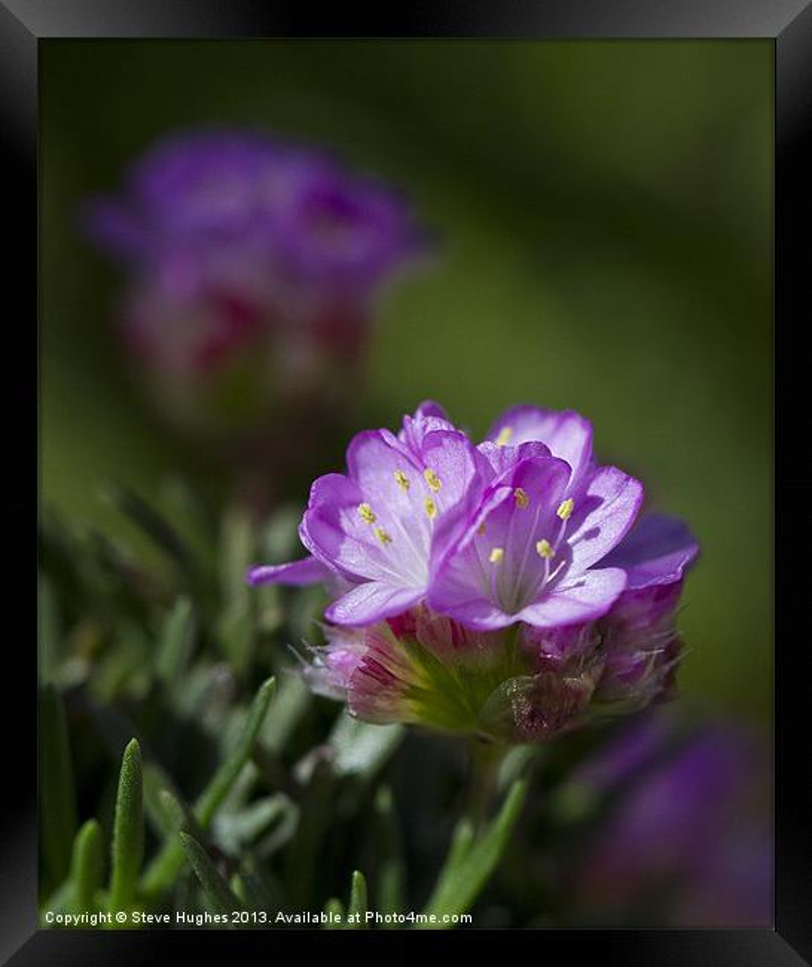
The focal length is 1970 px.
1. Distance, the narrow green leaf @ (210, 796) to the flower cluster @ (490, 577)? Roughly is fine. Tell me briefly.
approx 2cm
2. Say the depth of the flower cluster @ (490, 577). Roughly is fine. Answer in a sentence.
It's 9cm away.
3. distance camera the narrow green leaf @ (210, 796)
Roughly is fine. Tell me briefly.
10cm, roughly.
